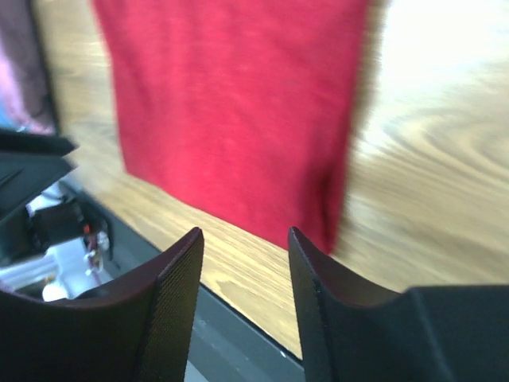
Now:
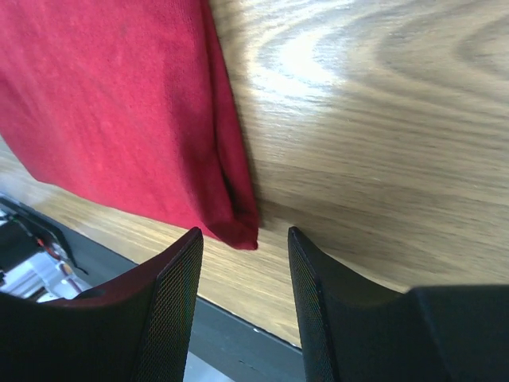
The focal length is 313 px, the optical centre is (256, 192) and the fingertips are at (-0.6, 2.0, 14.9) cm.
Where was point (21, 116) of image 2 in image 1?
[143, 118]
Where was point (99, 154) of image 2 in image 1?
[212, 164]
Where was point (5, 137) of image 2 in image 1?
[119, 132]
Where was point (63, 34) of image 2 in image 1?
[229, 74]
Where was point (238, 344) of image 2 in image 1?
[257, 367]
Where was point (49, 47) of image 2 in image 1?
[211, 79]
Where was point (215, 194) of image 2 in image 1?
[314, 216]
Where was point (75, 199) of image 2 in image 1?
[149, 196]
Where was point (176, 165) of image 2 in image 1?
[289, 186]
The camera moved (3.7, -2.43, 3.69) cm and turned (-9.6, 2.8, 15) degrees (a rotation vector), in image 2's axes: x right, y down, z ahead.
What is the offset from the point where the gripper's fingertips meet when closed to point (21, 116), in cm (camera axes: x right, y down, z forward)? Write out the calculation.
In image 1: (143, 118)
Lens distortion: small
Corrected for the turn = (143, 118) rotated by (9.6, -2.8, -15) degrees = (96, 95)
Disparity in x = 96 - 21 = 75 px
Pixels from centre = 96 - 256 = -160 px
Depth = (focal length × move right - pixels from centre × move ahead) / disparity = (313 × 3.7 - (-160) × 3.69) / 75 = (1158.1 - (-590.4)) / 75 = 1748.5 / 75 = 23.3 cm
Right of the camera ≈ -17.7 cm
Down from the camera ≈ -5.7 cm
Offset = (right, down, depth) - fingertips = (-17.7, -5.7, 23.3) - (-0.6, 2.0, 14.9) = (-17.1, -7.7, 8.4) cm
Between the fingers? no
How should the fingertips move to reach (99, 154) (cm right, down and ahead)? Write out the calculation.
In image 1: (212, 164)
Lens distortion: small
Corrected for the turn = (212, 164) rotated by (9.6, -2.8, -15) degrees = (182, 125)
Disparity in x = 182 - 99 = 83 px
Pixels from centre = 182 - 256 = -74 px
Depth = (focal length × move right - pixels from centre × move ahead) / disparity = (313 × 3.7 - (-74) × 3.69) / 83 = (1158.1 - (-273.06)) / 83 = 1431.16 / 83 = 17.2 cm
Right of the camera = (x - centre x) × depth / focal length = (99 - 256) × 17.2 / 313 = -8.6 cm
Down from the camera = (y - centre y) × depth / focal length = (154 - 192) × 17.2 / 313 = -2.1 cm
Offset = (right, down, depth) - fingertips = (-8.6, -2.1, 17.2) - (-0.6, 2.0, 14.9) = (-8.0, -4.1, 2.3) cm
Between the fingers? no
